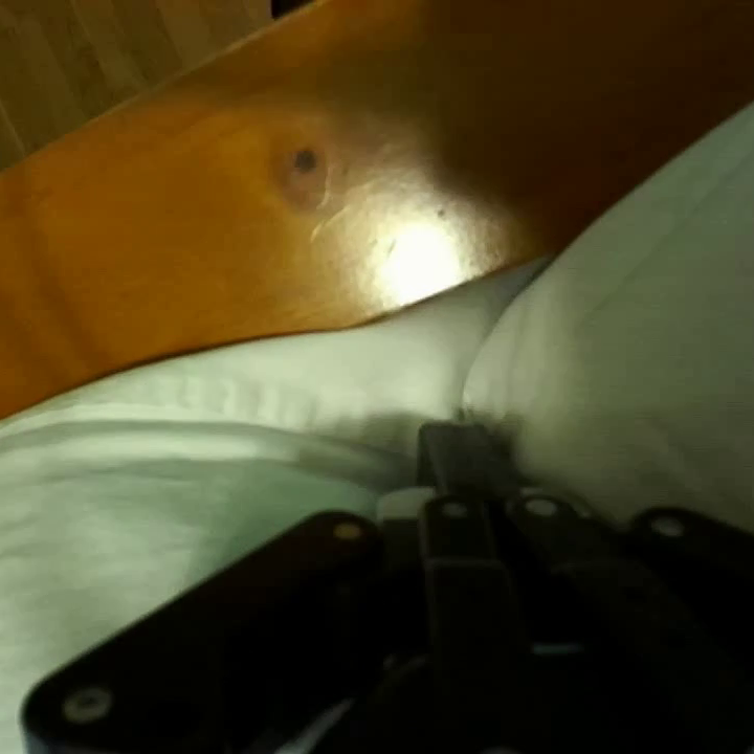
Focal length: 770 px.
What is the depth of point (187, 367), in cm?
18.0
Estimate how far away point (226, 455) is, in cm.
17.6
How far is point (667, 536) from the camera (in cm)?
11.8
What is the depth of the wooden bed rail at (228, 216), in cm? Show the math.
Actual size ≈ 5.9 cm
Endpoints: (179, 79), (272, 336)
Apparent size = √((272 - 179)² + (336 - 79)²) = 273 px
Depth = focal length × actual size / apparent size = 770 × 5.9 / 273 = 16.6 cm
